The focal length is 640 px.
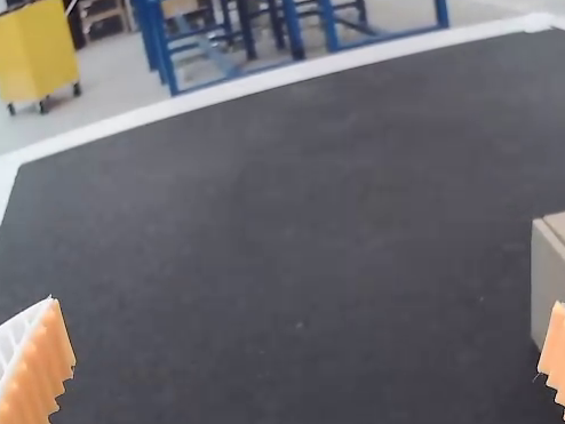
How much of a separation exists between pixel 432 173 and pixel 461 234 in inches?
4.98

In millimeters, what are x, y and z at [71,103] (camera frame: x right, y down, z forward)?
(-1616, -825, 4501)

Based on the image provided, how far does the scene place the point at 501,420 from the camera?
0.327 metres

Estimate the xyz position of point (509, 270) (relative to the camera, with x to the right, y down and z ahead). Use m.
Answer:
(0.172, 0.044, 0.454)

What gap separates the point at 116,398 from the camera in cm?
40.8

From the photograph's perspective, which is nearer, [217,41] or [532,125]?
[532,125]

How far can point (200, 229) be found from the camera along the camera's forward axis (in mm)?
611

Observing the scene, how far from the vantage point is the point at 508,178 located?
22.96 inches

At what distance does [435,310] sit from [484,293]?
4.1 cm

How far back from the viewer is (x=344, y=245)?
1.754 ft

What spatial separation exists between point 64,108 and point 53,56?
50.6 cm

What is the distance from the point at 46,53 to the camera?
4.532m

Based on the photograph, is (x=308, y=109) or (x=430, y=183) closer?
(x=430, y=183)

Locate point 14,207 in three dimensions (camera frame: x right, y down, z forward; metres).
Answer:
(-0.360, -0.006, 0.773)

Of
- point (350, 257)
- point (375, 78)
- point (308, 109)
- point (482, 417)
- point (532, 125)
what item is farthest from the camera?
point (375, 78)

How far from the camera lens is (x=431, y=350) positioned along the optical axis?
0.396 metres

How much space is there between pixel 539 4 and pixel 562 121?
4725 mm

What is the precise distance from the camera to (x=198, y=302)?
0.499 m

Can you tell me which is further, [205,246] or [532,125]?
[532,125]

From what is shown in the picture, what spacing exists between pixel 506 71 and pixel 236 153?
1.418 feet

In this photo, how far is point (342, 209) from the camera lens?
59.4cm

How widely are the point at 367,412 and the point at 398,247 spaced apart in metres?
0.187

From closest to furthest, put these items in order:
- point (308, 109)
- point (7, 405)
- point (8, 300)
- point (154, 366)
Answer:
point (7, 405)
point (154, 366)
point (8, 300)
point (308, 109)
